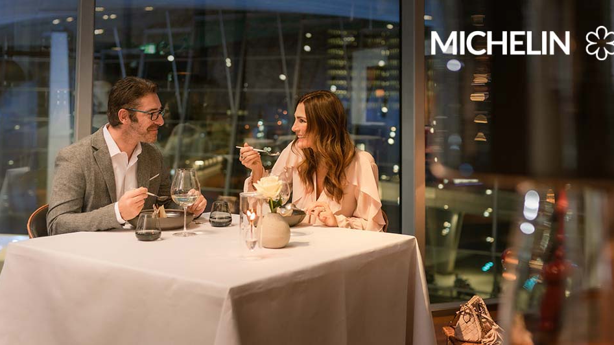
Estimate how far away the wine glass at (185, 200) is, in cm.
202.0
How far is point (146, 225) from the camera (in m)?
1.857
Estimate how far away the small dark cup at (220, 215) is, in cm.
226.0
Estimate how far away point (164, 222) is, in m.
2.098
